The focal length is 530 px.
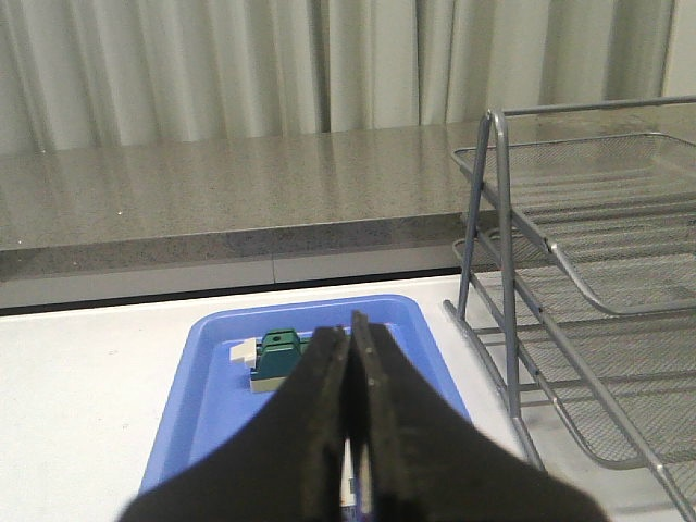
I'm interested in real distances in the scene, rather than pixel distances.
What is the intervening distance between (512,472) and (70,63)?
1.340m

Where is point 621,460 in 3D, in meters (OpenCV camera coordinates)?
(0.196, 0.161, 0.386)

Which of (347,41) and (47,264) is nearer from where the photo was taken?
(47,264)

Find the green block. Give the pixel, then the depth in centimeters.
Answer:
[280, 350], 52.9 centimeters

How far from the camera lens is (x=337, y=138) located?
1.202 metres

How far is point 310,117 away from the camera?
1.228m

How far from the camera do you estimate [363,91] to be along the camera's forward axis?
1.241 meters

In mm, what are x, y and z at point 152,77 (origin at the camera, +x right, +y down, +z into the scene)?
(-439, -356, 1203)

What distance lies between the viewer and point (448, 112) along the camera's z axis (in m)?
1.265

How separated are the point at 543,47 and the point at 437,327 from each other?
0.841 metres

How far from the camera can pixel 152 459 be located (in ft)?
1.432

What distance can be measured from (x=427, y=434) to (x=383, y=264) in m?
0.693

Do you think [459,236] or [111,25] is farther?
[111,25]

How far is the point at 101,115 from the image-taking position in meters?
1.224

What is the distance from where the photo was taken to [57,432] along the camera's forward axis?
0.512 m

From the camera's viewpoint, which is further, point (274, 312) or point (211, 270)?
point (211, 270)

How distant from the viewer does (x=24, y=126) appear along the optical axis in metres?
1.227

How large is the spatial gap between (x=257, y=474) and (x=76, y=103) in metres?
1.329
